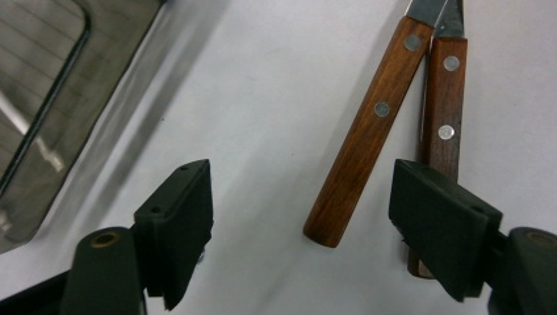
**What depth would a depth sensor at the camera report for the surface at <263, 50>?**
Roughly 125mm.

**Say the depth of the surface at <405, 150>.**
I'd estimate 123mm.

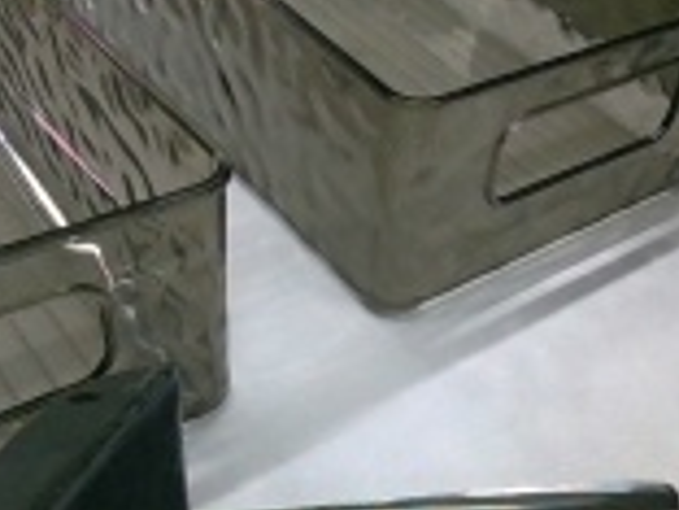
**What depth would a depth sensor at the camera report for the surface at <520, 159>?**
Roughly 352mm.

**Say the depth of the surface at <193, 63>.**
I'd estimate 336mm.

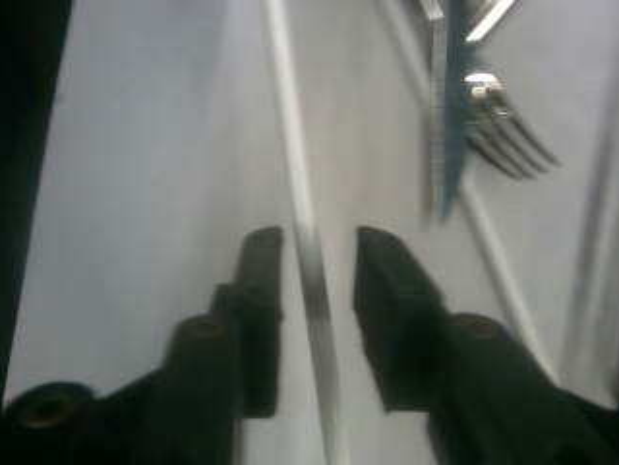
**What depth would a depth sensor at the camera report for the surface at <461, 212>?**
Roughly 177mm.

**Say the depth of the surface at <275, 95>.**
I'd estimate 164mm.

